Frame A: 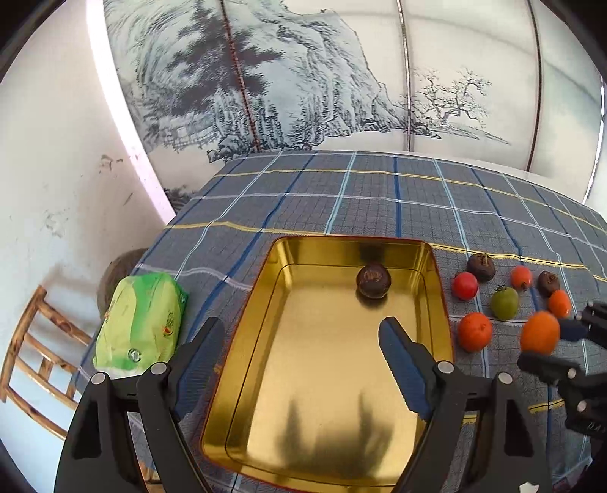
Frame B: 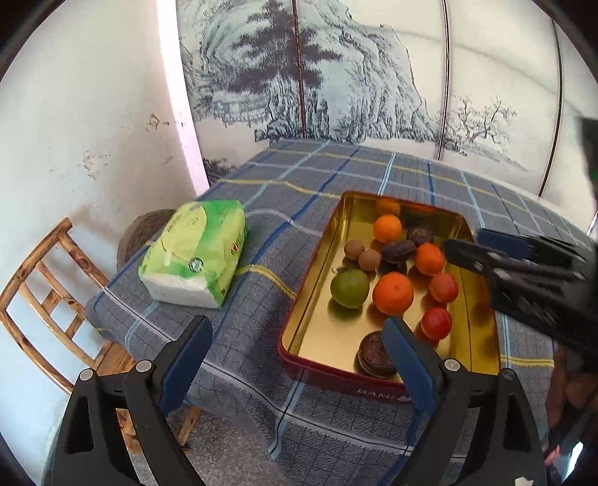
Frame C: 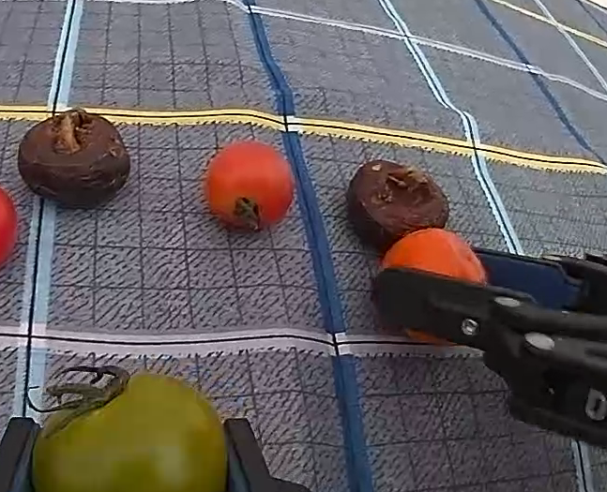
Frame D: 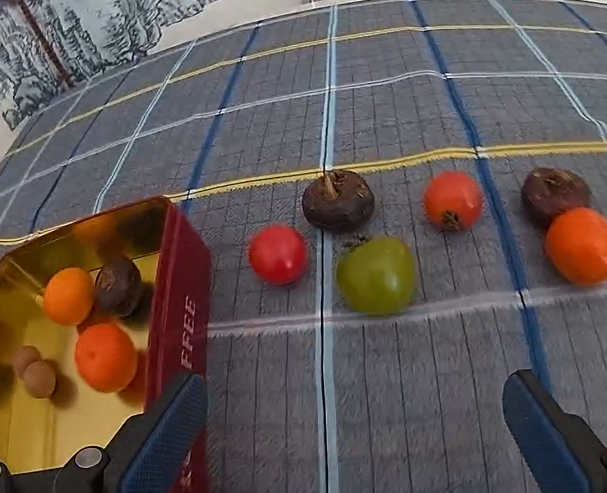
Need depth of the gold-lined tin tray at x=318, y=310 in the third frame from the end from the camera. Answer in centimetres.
22 cm
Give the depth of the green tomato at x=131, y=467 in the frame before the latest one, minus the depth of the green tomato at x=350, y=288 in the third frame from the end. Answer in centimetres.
-12 cm
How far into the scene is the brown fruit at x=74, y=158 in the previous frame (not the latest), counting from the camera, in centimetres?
19 cm
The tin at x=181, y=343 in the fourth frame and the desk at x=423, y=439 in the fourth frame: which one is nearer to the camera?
the desk
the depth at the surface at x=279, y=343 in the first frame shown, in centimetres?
23 cm
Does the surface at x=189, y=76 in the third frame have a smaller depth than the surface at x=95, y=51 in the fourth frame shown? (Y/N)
Y
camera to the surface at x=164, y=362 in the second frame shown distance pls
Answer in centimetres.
7 cm
